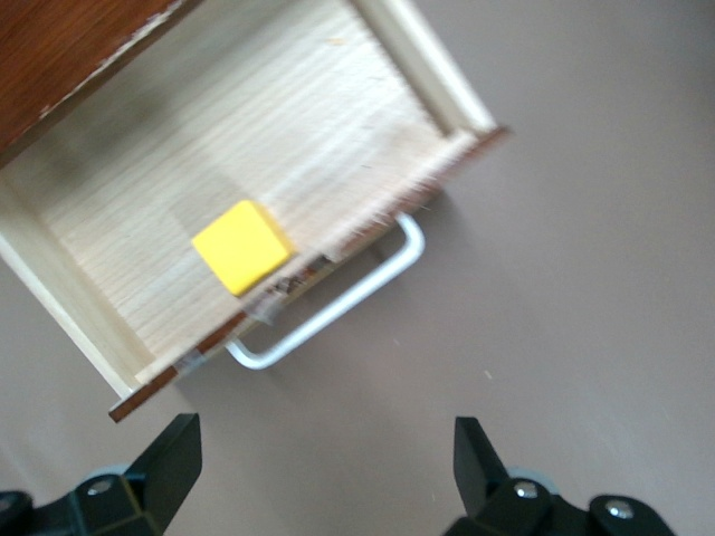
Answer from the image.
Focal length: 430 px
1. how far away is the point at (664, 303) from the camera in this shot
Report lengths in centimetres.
44.5
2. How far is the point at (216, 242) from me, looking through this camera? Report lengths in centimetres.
29.4
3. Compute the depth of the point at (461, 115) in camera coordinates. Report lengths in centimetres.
29.8
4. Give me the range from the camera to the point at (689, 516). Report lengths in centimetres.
45.4
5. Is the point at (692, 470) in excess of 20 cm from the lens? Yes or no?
yes
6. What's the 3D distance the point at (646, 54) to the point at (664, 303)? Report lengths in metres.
0.255
